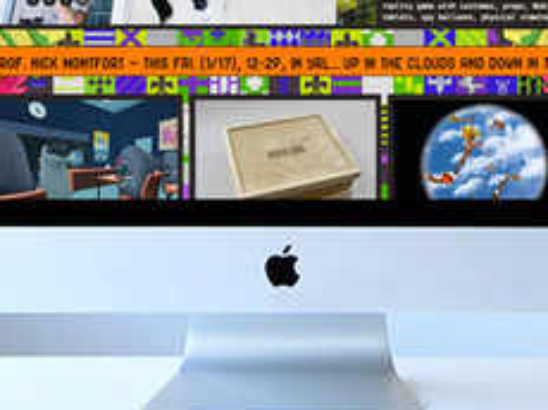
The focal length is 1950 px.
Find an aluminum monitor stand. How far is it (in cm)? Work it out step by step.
Pixel: (287, 370)
Edges: (146, 404), (394, 370)
Apparent span = sqrt((394 - 146)^2 + (404 - 370)^2) = 250 px
True span ≈ 17.9 cm
Depth = focal length * true span / apparent span = 1950 * 17.9 / 250 = 139.6 cm
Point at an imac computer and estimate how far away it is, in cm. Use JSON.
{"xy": [279, 10], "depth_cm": 135.5}
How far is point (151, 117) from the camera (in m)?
1.351
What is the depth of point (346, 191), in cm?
135.4
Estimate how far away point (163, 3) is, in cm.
135.2
